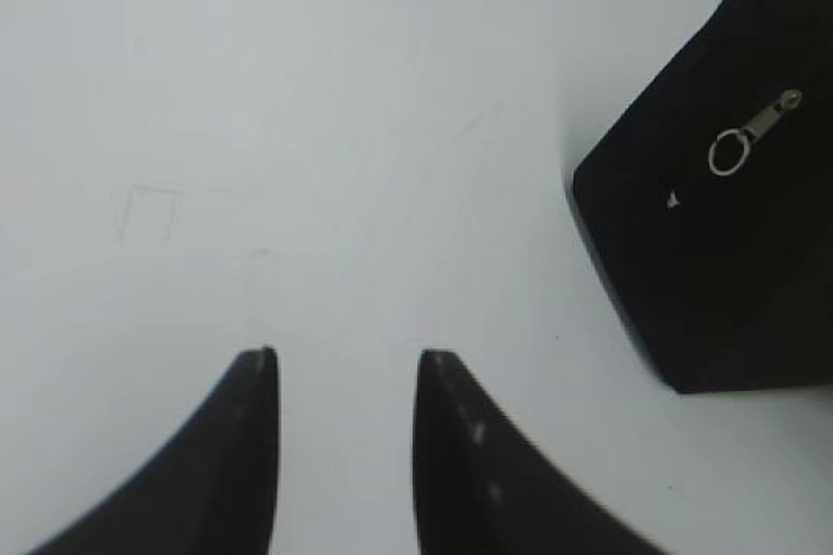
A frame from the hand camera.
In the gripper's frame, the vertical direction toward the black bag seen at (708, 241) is down.
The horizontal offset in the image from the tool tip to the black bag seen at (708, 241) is 16.5 centimetres right.
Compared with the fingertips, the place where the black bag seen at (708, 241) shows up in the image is higher.
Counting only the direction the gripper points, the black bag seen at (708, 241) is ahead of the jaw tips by 22.1 centimetres.
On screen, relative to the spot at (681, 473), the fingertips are higher.
